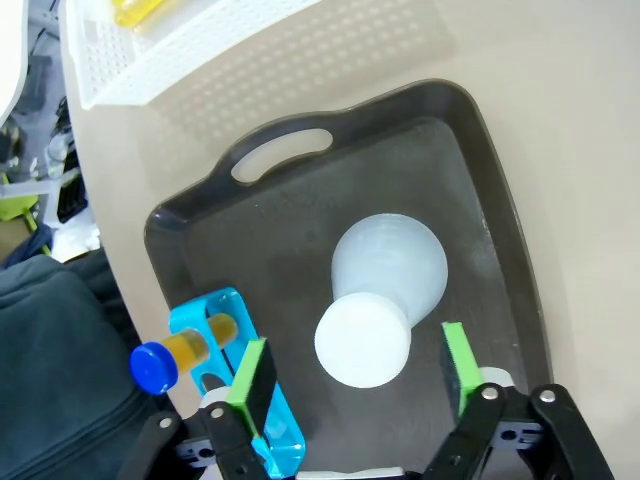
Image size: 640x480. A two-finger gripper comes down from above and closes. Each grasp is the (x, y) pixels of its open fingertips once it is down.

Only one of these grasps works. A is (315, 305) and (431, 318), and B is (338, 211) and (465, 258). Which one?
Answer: A

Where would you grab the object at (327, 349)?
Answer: [[312, 298], [431, 342]]

